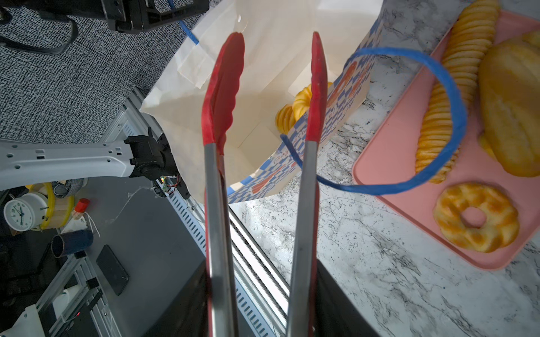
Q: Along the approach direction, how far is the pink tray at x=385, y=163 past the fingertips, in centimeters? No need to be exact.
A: 27 cm ahead.
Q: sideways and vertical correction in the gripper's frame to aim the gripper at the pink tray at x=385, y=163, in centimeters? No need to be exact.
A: It's 25 cm to the right and 8 cm down.
